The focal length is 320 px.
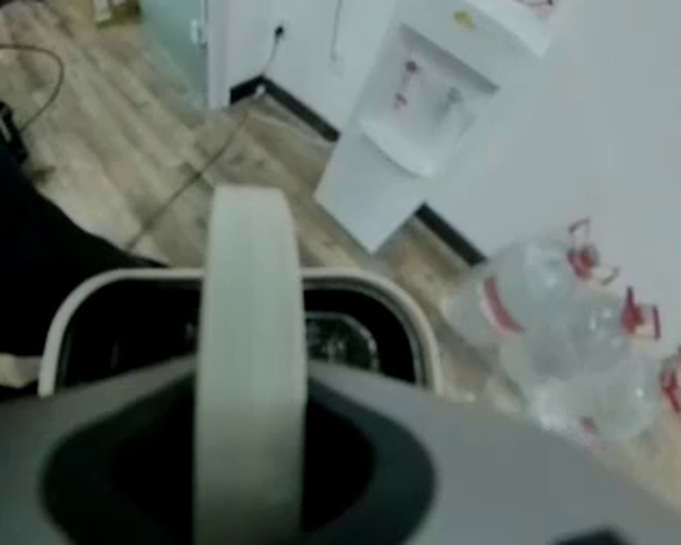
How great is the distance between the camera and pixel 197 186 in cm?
107.3

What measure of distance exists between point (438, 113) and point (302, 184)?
65.1cm

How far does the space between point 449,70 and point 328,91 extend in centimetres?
69.0

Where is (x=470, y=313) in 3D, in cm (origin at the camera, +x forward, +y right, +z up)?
(108.7, 41.8, -13.7)

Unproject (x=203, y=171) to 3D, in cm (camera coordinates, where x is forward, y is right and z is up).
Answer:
(110.4, -50.6, 37.5)

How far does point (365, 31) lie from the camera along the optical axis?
2.950 feet

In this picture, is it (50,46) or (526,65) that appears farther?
(50,46)

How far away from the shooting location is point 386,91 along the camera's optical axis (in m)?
0.720

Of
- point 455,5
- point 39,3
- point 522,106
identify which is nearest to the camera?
point 455,5

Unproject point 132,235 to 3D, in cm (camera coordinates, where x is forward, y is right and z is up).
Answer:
(92.9, -68.2, 10.0)

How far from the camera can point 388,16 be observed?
823 millimetres

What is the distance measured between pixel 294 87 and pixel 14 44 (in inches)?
73.56

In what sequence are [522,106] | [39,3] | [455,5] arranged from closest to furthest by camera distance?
[455,5]
[522,106]
[39,3]

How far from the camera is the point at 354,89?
3.574ft

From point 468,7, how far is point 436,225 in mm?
859

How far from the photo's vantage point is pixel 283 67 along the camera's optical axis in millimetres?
1186

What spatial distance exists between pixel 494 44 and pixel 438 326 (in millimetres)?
891

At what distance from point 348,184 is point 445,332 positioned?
0.611 meters

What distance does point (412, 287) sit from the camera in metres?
1.201

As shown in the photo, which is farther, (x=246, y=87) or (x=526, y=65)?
(x=246, y=87)

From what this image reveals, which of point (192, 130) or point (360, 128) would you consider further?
point (192, 130)

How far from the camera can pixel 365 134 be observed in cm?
80.4

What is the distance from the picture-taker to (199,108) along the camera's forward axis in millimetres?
1206
